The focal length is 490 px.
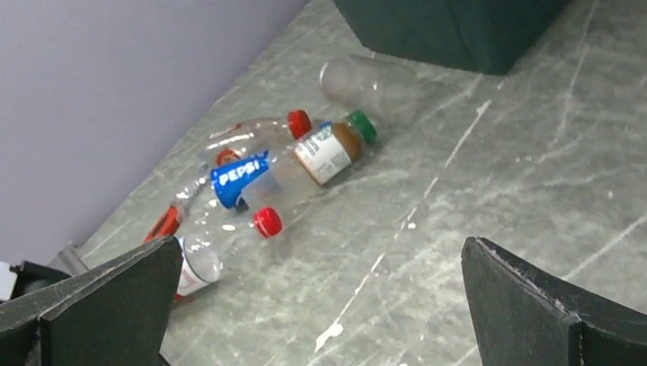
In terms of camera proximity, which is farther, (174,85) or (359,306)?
(174,85)

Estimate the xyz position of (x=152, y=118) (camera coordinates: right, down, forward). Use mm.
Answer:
(-287, -108, 833)

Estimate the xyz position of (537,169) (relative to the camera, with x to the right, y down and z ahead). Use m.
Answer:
(0.202, -0.013, 0.454)

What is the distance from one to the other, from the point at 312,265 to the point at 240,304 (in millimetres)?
93

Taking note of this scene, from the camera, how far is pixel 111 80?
0.776m

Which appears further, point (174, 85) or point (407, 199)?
point (174, 85)

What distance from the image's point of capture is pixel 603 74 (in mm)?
485

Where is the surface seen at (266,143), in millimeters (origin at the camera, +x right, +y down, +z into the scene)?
(-76, -53, 662)

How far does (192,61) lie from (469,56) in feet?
1.634

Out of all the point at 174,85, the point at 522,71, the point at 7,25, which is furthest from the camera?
the point at 174,85

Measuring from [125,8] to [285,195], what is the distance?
0.425 meters

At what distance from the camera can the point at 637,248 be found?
0.364 metres

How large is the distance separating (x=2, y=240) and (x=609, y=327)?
0.839 m

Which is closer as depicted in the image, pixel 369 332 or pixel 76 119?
pixel 369 332

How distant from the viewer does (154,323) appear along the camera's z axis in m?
0.130

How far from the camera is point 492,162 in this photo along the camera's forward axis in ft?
1.596

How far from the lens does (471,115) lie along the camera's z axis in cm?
54.3

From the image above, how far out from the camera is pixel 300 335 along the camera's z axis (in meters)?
0.469

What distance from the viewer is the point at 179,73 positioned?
84.6cm

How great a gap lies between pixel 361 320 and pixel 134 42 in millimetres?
591

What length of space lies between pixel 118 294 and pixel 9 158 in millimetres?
726

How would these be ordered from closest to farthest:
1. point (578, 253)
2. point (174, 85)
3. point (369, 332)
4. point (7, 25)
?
point (578, 253) → point (369, 332) → point (7, 25) → point (174, 85)

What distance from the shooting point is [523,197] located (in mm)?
443
